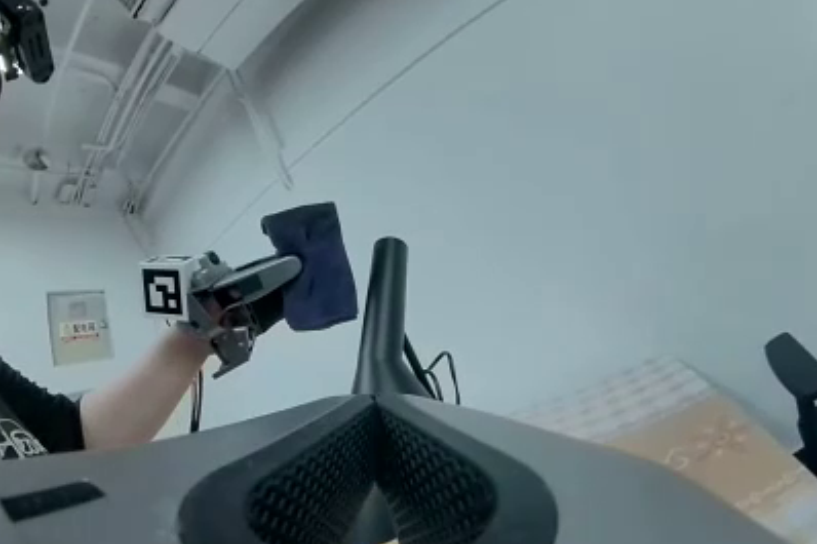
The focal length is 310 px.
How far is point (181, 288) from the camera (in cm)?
30.7
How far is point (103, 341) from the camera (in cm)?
190.1
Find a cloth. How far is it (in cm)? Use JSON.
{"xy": [321, 298], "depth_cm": 36.5}
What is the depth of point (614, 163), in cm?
84.7
